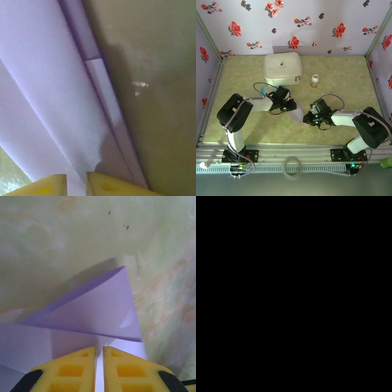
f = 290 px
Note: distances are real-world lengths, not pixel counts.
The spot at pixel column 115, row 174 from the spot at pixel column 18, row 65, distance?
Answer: about 1.9 inches
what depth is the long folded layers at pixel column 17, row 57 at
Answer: about 3.8 inches
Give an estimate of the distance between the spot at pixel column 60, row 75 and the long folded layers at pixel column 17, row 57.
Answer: about 0.8 inches
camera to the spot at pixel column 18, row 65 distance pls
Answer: about 3.9 inches
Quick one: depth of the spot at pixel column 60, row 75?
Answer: about 3.4 inches
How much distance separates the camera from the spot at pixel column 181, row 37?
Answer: about 2.4 inches
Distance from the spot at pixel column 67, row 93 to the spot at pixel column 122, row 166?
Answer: about 1.0 inches
